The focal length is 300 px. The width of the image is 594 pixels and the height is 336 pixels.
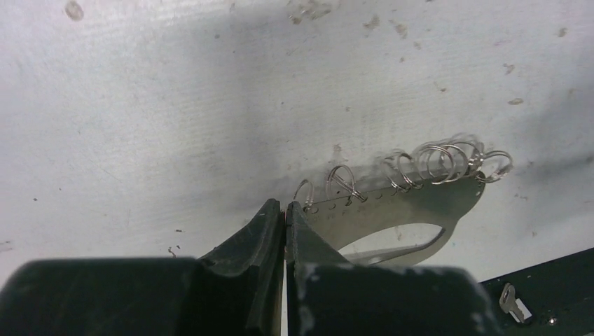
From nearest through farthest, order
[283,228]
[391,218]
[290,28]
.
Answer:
[283,228]
[290,28]
[391,218]

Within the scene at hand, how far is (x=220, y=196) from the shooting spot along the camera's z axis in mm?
174

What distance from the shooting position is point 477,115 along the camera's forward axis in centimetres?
19.0

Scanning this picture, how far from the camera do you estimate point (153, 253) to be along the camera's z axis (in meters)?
0.179

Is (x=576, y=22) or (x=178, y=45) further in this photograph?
(x=576, y=22)

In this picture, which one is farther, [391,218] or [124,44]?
[391,218]

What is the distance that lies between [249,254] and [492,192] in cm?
20.9

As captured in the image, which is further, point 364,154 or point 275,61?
point 364,154

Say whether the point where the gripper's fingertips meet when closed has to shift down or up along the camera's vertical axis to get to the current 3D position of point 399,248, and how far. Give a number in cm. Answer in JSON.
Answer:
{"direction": "down", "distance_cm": 4.0}

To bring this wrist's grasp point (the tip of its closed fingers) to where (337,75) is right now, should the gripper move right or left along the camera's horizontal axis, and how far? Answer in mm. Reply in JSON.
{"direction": "right", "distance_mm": 28}

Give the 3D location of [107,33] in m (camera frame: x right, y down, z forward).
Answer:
(-0.082, -0.061, 0.132)

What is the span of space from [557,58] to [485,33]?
0.058 meters

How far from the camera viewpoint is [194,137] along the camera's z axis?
158 millimetres

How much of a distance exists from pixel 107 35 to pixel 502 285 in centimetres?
34.2

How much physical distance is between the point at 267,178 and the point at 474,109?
0.136 m

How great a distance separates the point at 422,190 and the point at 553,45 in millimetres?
116

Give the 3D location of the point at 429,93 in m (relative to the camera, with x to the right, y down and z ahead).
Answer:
(0.079, -0.046, 0.177)

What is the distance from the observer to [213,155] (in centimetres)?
16.4

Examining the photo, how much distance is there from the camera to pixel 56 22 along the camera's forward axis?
0.414 ft

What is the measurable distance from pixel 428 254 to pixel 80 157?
9.24 inches

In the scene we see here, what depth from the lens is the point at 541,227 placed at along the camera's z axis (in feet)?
0.812

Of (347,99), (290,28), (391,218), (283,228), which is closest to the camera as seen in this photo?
(283,228)

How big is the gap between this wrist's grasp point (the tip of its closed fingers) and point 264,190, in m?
0.033

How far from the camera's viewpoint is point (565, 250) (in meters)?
0.267

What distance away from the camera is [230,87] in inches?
5.98

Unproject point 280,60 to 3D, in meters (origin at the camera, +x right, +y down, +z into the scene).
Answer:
(-0.007, -0.056, 0.152)

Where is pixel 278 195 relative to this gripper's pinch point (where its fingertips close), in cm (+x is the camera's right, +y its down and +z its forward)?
(-0.5, -0.3, 3.3)
